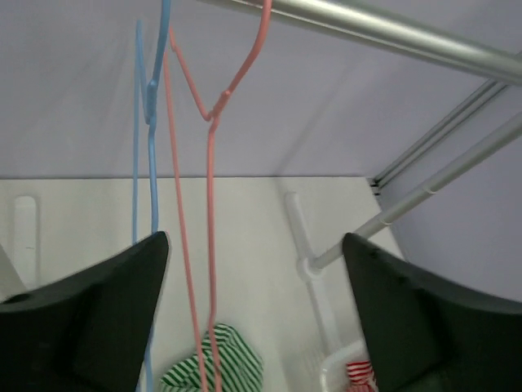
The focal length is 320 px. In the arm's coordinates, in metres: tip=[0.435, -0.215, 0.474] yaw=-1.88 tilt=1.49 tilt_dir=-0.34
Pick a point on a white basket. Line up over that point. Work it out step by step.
White basket: pixel (339, 358)
Where the gripper would land: (149, 365)
Gap right in the picture ≈ 0.281 m
Gap up in the picture ≈ 0.014 m
Picture right, in the arm's axes = (cos(yaw), sin(yaw)) = (cos(-1.88), sin(-1.88)) = (-0.304, -0.953)
Picture up, in the arm's axes = (-sin(yaw), cos(yaw)) = (0.953, -0.304)
Move = gap right × picture right + gap up × picture up = 0.281 × (-0.304, -0.953) + 0.014 × (0.953, -0.304) = (-0.072, -0.272) m
Target = tip + move = (0.435, -0.215) + (-0.072, -0.272) = (0.363, -0.487) m
Distance to move = √((-0.072)² + (-0.272)²) = 0.281 m
Lined up before moving (within 0.02 m)? 0.281 ≥ 0.02, so no
